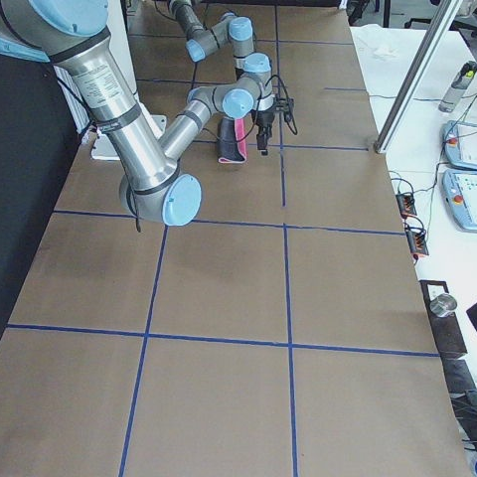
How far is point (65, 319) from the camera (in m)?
1.051
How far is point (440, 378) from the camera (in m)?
0.961
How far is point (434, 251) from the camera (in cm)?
130.1
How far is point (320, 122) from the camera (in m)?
1.561
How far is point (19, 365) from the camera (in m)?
0.979
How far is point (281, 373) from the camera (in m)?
0.965
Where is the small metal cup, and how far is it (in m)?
(440, 305), 1.083 m
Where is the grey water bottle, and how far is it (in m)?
(463, 79), 1.650 m
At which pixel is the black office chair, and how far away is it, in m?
(456, 23), 1.010 m
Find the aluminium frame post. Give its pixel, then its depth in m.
(408, 99), 1.223 m
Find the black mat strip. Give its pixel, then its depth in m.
(450, 341), 1.052 m
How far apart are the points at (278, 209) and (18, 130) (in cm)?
88.6
